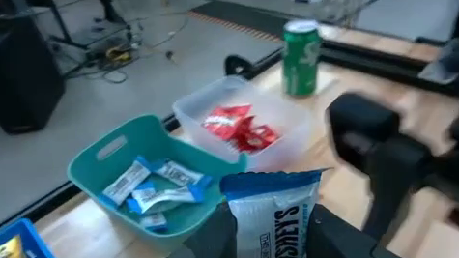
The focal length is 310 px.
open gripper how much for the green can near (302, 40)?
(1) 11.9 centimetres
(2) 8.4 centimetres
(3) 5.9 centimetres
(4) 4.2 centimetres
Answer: 3
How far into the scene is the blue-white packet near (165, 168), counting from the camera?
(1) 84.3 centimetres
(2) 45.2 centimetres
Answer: 2
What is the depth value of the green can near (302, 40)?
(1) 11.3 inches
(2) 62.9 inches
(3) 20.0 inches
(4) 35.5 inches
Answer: 3
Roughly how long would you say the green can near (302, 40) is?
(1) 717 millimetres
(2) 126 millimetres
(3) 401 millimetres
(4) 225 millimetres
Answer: 2
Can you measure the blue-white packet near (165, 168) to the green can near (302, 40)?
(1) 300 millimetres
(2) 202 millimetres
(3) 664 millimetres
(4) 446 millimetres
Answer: 1
